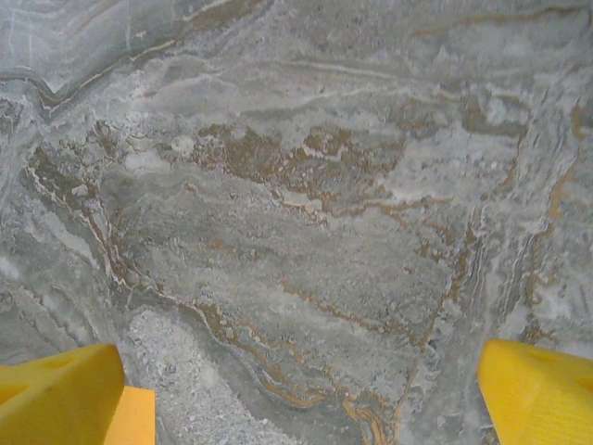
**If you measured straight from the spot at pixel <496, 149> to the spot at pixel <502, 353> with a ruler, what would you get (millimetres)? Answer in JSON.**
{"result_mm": 99}

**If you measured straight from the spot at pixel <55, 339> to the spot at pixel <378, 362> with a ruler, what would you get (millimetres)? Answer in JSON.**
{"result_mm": 227}

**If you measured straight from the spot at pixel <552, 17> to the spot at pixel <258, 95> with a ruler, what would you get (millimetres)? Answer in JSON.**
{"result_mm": 137}

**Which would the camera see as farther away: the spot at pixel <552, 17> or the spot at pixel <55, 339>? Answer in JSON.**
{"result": "spot at pixel <55, 339>"}

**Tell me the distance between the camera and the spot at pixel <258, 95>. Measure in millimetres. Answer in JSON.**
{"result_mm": 200}

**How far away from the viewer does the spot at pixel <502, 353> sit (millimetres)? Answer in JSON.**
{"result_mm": 84}

